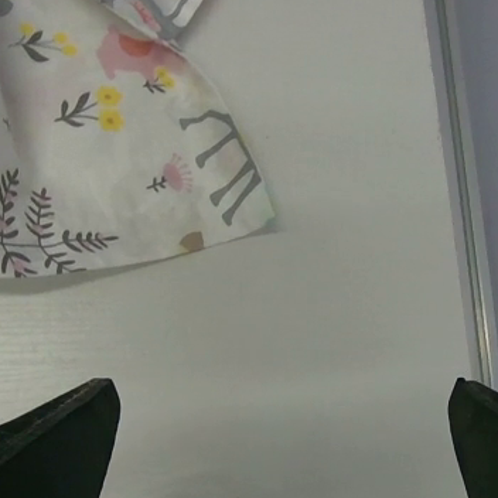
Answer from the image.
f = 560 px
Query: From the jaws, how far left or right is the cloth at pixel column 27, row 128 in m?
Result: 0.146 m left
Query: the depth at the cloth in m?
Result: 0.318 m
